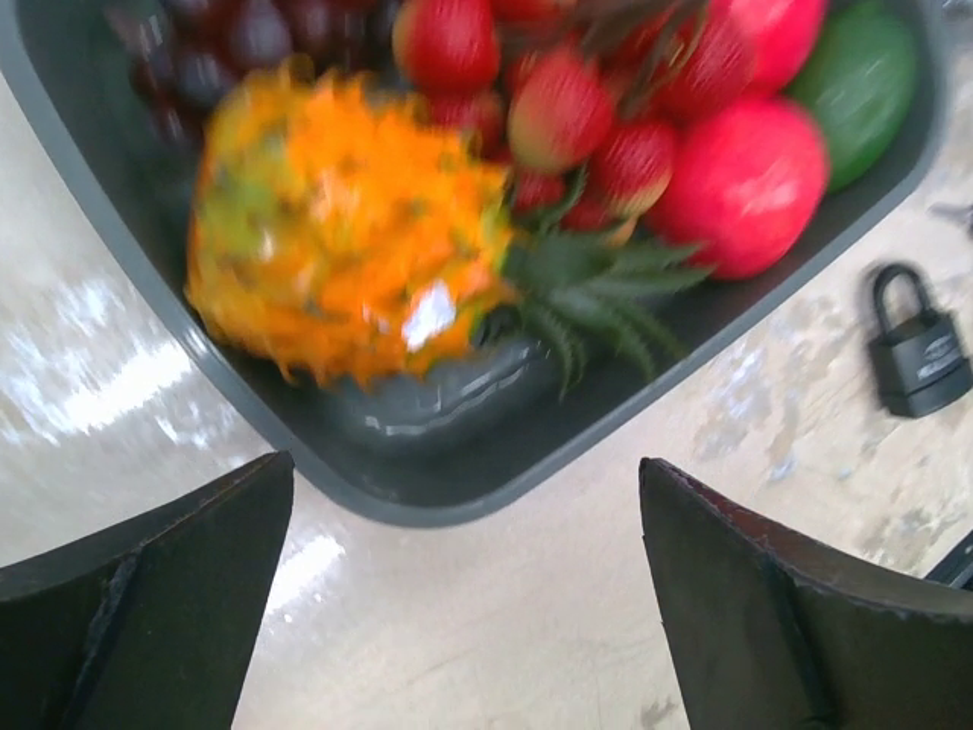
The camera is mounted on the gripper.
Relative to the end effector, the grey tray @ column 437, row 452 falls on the left.
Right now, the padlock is 32.2 centimetres from the gripper tips.
